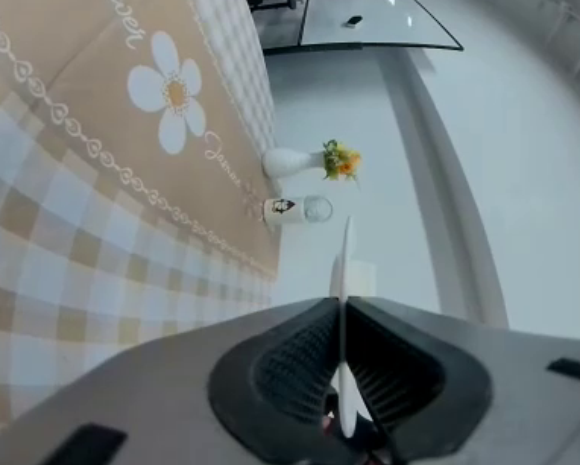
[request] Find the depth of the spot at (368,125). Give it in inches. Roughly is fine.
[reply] Roughly 41 inches.
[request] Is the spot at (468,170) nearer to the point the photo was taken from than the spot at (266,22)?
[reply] Yep.
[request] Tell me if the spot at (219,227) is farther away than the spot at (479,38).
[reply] Nope.
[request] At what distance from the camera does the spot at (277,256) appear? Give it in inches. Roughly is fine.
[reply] Roughly 34 inches.
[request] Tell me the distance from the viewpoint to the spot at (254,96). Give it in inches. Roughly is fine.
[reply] Roughly 25 inches.
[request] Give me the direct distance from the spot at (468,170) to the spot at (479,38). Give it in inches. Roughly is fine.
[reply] Roughly 59 inches.
